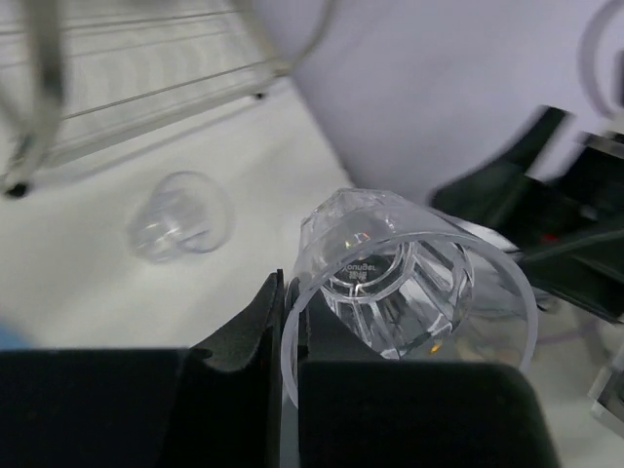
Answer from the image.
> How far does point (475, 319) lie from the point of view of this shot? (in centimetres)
14.6 centimetres.
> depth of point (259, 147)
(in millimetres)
590 millimetres.
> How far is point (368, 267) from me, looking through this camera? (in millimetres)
177 millimetres.
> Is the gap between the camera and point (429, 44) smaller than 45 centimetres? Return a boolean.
False
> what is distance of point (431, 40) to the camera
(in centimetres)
59.7 centimetres.
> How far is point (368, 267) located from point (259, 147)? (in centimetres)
45.2 centimetres.
